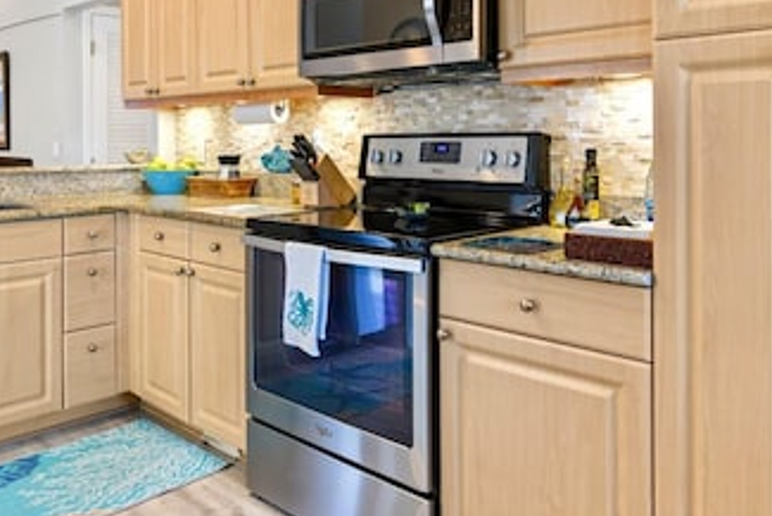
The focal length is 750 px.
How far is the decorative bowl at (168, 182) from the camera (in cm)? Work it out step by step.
Edges: (142, 173), (195, 173)
Physical size ≈ 25.5 cm
Apparent size = 195 - 142 = 53 px
Distance from the camera = focal length × physical size / apparent size = 750 × 25.5 / 53 = 360.8 cm
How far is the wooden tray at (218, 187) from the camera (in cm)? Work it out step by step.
Edges: (186, 185), (257, 188)
Physical size ≈ 31.5 cm
Apparent size = √((257 - 186)² + (188 - 185)²) = 71 px
Distance from the camera = focal length × physical size / apparent size = 750 × 31.5 / 71 = 332.7 cm
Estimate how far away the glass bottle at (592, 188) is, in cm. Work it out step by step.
Edges: (590, 147), (591, 220)
Physical size ≈ 20.6 cm
Apparent size = √((591 - 590)² + (220 - 147)²) = 73 px
Distance from the camera = focal length × physical size / apparent size = 750 × 20.6 / 73 = 211.6 cm
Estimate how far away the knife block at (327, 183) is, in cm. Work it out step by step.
Edges: (302, 189), (357, 189)
Physical size ≈ 20.1 cm
Apparent size = 357 - 302 = 55 px
Distance from the camera = focal length × physical size / apparent size = 750 × 20.1 / 55 = 274.1 cm
